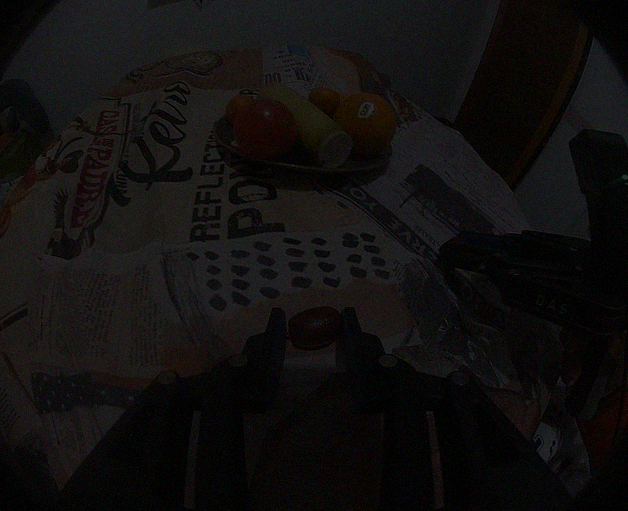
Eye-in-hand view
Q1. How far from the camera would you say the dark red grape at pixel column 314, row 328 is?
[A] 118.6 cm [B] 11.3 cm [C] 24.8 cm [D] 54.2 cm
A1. [B]

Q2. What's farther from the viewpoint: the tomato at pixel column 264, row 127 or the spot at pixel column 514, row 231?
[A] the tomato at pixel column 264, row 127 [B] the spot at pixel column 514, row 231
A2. [B]

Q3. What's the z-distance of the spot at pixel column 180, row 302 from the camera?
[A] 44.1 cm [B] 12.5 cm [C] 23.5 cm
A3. [B]

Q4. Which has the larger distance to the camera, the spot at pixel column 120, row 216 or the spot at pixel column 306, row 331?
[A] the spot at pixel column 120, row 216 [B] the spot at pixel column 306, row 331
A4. [A]

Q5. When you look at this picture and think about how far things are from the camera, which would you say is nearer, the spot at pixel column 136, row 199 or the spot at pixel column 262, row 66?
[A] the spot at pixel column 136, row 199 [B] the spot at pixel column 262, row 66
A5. [A]

